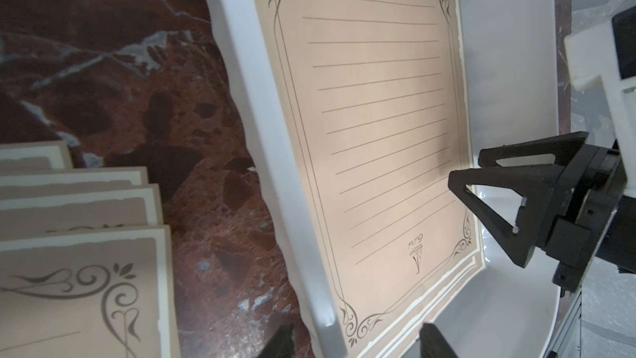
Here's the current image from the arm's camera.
Operator: How close are the fingertips to the sheet located at x=360, y=16, distance-wise?
(A) 11.3 cm
(B) 17.1 cm
Robot: B
